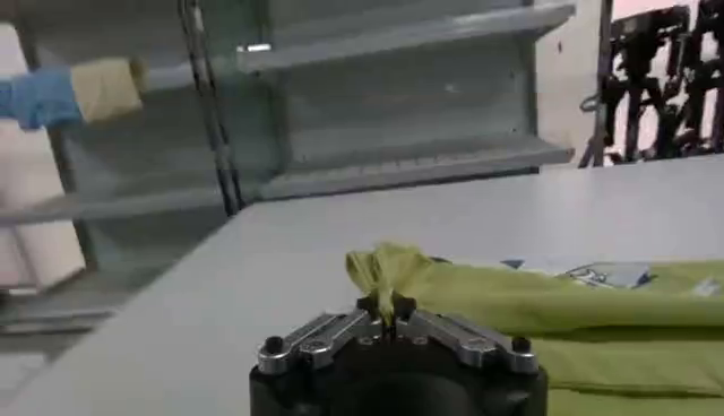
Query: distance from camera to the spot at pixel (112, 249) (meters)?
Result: 1.637 m
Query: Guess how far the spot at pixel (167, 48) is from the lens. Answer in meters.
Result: 1.405 m
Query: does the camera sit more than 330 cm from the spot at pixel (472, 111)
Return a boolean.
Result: false
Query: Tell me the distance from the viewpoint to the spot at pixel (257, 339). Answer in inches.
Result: 11.2 in
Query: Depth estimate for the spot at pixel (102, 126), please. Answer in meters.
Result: 1.490 m
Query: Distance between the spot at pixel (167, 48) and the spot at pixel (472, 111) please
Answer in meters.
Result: 1.168 m
